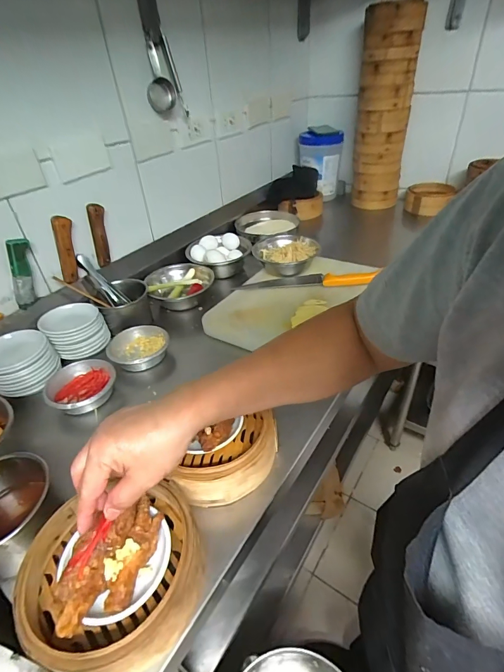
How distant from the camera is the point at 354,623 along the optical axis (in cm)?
105.1

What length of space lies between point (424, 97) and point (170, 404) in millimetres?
1336

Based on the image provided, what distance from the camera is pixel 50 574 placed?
0.384 meters

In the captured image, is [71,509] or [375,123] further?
[375,123]

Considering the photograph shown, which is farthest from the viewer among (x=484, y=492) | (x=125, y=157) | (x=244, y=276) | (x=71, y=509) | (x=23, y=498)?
(x=244, y=276)

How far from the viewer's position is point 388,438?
156.0cm

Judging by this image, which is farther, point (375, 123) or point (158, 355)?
point (375, 123)

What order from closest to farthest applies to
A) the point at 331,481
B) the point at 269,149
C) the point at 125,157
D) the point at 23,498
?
the point at 23,498, the point at 125,157, the point at 331,481, the point at 269,149

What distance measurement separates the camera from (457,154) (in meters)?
1.209

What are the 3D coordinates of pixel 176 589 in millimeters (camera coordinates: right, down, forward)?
(-72, 243, 341)

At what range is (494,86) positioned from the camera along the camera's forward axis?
1084 millimetres

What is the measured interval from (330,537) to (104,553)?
42.72 inches

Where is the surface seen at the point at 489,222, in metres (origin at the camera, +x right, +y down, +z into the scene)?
(0.139, -0.067, 0.209)

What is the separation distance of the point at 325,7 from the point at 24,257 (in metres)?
1.224

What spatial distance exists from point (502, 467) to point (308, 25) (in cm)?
150.7

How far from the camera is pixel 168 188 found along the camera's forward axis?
1041 millimetres

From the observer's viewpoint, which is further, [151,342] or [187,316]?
[187,316]

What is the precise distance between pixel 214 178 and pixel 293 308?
2.024ft

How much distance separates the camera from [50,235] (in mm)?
725

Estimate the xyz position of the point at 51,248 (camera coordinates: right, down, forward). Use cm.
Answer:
(-41.1, -18.0, 73.0)

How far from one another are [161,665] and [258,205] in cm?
120.7

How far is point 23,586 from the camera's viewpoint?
0.343 metres

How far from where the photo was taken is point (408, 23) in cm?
101.0
